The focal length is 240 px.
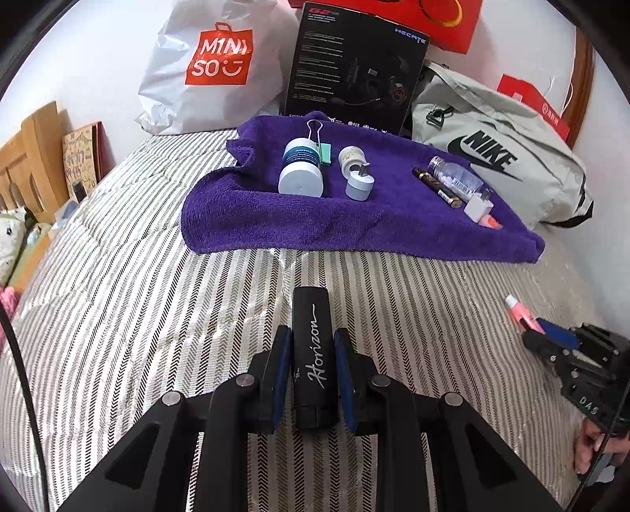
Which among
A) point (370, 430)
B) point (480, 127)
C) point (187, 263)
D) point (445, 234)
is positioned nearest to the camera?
point (370, 430)

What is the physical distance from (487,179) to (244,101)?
1.316 ft

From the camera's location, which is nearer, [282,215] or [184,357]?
[184,357]

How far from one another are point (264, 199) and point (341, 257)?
0.224 ft

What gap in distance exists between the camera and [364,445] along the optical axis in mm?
93

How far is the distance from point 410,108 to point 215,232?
1.379ft

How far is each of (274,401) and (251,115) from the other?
0.376 m

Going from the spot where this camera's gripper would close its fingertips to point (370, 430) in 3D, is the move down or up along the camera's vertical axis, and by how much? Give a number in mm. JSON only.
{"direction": "down", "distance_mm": 17}

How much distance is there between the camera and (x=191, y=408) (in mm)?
67

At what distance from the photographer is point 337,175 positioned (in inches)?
9.49

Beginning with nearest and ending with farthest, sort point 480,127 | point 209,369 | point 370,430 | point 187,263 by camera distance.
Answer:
point 370,430 < point 209,369 < point 187,263 < point 480,127

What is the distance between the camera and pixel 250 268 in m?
0.152

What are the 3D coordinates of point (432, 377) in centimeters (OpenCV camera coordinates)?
(7.2, 6.1, 12.0)

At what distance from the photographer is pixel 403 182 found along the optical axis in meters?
0.262

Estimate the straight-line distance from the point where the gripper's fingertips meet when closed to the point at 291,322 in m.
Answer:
0.013

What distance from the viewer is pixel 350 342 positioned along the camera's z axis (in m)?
0.103

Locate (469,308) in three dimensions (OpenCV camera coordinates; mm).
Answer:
(124, 27, 159)

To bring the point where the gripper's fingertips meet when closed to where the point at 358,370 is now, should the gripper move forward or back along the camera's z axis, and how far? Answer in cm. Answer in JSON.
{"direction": "back", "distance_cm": 4.6}

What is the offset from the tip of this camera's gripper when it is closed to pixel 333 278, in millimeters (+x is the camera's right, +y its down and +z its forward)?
(14, -32, 27)

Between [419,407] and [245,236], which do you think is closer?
[419,407]

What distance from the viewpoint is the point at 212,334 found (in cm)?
12.0

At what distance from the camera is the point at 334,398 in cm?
9.9

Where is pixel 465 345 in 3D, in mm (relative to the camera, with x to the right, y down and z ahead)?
(107, 50, 138)

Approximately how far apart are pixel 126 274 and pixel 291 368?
0.420 ft

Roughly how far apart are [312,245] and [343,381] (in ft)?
0.332

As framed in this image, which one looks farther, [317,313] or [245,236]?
[245,236]

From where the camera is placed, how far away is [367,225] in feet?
0.522
